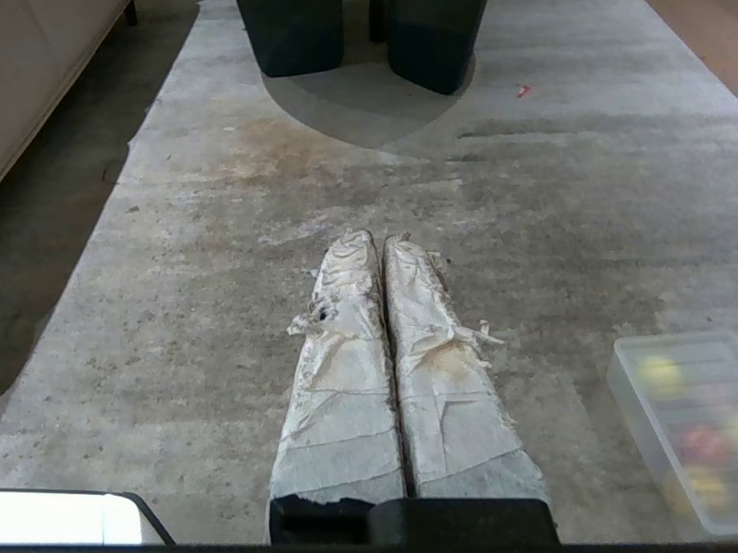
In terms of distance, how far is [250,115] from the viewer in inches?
52.17

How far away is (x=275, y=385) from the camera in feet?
2.648

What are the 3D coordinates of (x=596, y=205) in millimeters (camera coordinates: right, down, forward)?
(458, -144, 1084)

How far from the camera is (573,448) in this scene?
743 mm

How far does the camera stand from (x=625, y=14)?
1.712 meters

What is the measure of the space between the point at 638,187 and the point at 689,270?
233 millimetres

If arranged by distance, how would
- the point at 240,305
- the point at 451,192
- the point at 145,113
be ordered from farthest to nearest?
the point at 145,113
the point at 451,192
the point at 240,305

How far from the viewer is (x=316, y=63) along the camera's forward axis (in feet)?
4.733

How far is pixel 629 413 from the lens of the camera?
2.489 ft

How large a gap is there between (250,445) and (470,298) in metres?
0.444

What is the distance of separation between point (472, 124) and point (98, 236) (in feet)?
2.927

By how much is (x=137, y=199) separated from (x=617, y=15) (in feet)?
5.151

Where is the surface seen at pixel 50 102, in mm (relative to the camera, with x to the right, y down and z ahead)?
(-696, -380, 1086)

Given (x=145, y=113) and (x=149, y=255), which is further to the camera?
(x=145, y=113)

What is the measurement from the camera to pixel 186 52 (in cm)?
158.5

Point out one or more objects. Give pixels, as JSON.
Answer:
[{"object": "filled clear box", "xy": [720, 434]}]

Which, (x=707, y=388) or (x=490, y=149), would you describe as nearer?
(x=707, y=388)

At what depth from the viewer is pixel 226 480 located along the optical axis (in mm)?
706
